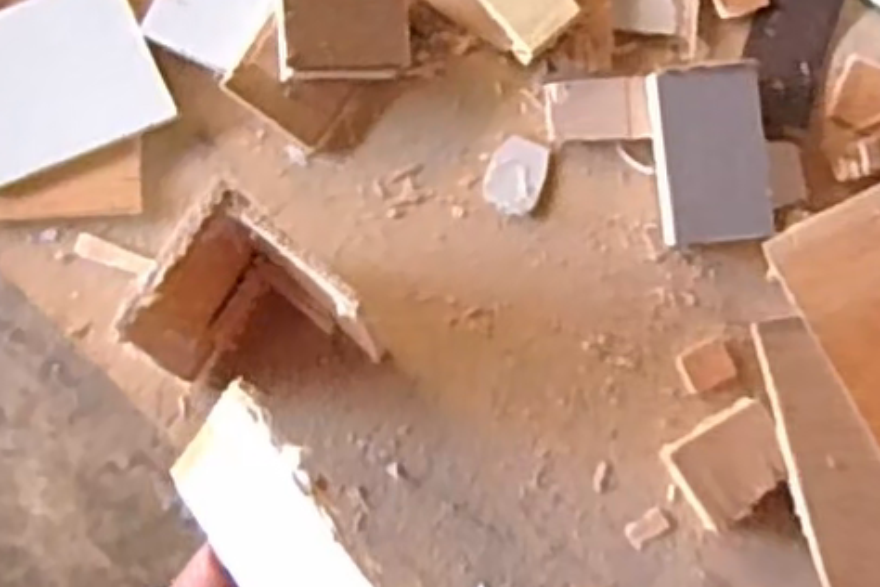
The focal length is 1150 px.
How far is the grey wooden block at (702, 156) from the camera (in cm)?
50.1
